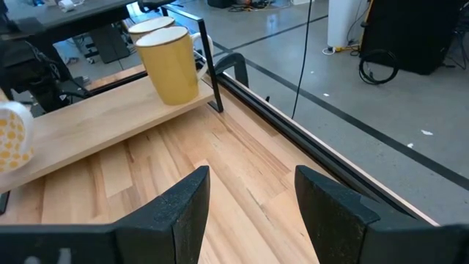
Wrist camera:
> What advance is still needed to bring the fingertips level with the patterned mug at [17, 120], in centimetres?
21 cm.
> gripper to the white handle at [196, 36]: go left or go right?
Left.
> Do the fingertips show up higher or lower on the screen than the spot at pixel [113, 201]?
Higher.
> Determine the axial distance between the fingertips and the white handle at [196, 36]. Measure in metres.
0.35 m.
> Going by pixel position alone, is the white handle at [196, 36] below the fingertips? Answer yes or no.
No.
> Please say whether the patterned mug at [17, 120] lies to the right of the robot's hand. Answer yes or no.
No.
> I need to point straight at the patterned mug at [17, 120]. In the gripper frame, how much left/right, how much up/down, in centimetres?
Left by 30 cm, then down by 4 cm.
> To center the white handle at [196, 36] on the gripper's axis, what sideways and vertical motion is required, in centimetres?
Left by 7 cm, then up by 7 cm.
